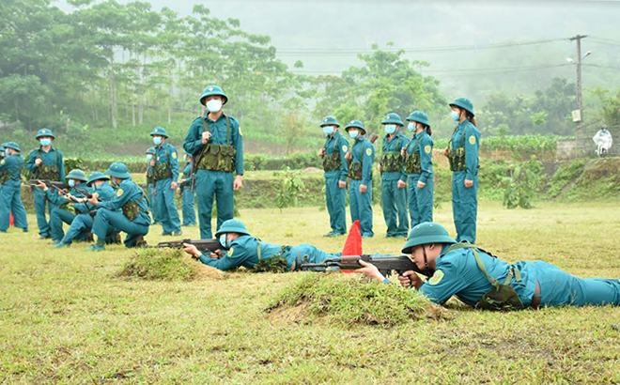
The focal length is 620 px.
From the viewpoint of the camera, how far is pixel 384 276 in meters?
4.51

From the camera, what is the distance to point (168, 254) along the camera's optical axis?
643 centimetres

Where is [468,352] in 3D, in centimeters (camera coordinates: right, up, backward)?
(84, -85, -330)

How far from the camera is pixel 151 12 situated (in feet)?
167

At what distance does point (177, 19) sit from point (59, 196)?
147ft

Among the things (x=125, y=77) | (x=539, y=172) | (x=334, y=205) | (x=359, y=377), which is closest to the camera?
(x=359, y=377)

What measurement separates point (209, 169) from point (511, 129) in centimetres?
6388

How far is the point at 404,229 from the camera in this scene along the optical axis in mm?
11164

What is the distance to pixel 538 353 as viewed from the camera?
10.8ft

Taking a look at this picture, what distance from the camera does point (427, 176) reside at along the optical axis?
10.0 metres

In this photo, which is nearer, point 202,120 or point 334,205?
point 202,120

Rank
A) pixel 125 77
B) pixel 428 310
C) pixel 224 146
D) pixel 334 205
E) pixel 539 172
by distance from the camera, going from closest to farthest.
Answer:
pixel 428 310
pixel 224 146
pixel 334 205
pixel 539 172
pixel 125 77

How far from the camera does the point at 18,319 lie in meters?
4.50

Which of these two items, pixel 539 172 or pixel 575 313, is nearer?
pixel 575 313

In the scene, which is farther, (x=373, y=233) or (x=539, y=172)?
(x=539, y=172)

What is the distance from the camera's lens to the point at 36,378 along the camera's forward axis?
10.4 ft

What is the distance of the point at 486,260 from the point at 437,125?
7406 cm

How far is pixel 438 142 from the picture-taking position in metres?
41.7

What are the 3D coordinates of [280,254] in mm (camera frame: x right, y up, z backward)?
(-313, -651, -6594)

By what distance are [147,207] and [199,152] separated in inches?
67.5

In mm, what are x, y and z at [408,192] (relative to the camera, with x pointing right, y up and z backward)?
(1726, -8, -10961)

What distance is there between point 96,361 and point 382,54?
185ft

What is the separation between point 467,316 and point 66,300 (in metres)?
3.28
